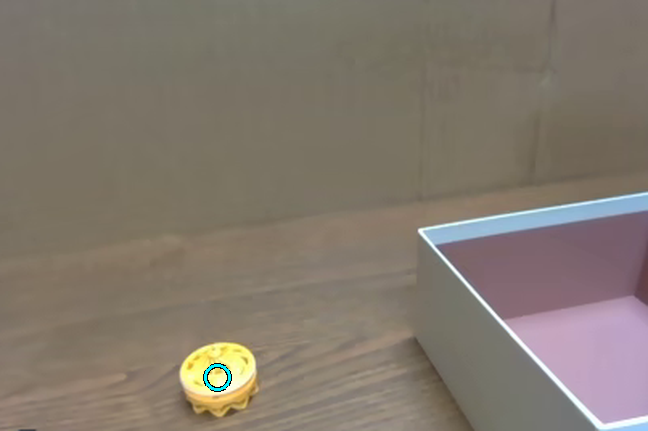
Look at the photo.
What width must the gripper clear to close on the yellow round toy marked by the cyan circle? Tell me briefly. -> I'd say 2 inches.
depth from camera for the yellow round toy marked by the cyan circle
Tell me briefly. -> The camera is 13 inches from the yellow round toy marked by the cyan circle.
